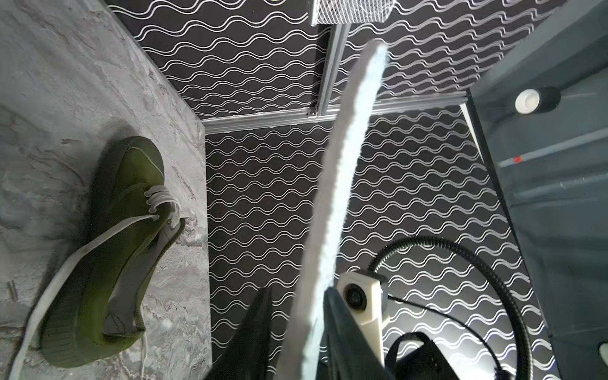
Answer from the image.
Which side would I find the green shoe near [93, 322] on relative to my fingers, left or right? Looks like left.
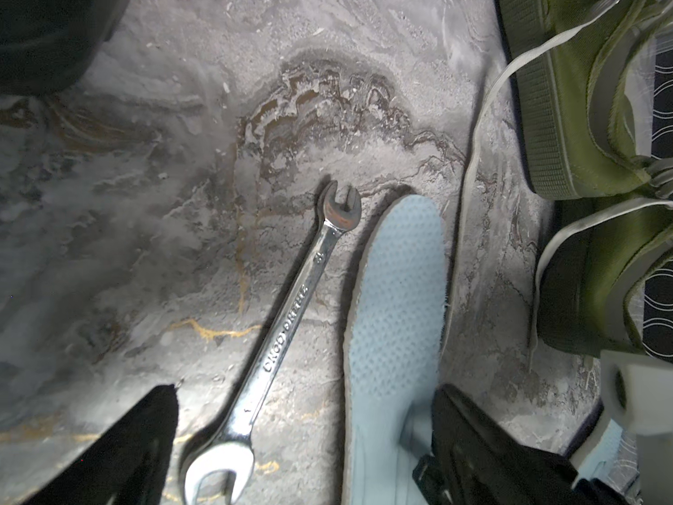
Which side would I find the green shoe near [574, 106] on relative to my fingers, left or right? Looks like right.
